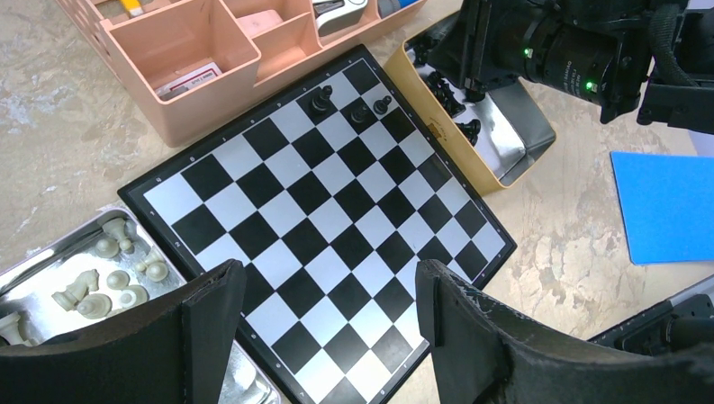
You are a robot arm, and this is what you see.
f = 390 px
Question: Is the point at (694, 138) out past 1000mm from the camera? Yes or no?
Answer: No

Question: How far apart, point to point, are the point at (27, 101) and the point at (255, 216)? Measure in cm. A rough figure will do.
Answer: About 20cm

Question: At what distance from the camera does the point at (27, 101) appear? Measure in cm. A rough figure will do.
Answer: About 30cm

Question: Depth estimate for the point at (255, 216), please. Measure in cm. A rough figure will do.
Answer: About 33cm

